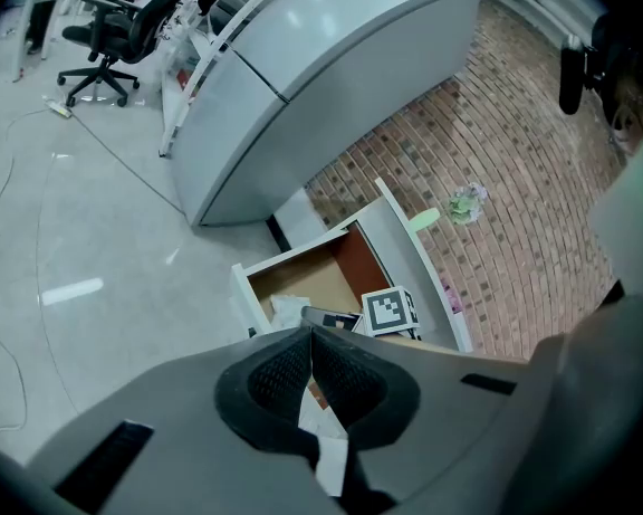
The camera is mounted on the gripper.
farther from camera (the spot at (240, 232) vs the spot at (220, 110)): the spot at (240, 232)
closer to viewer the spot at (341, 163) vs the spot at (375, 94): the spot at (375, 94)
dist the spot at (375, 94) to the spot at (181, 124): 100.3 centimetres
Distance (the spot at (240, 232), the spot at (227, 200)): 30.2 centimetres
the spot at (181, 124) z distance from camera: 58.8 centimetres
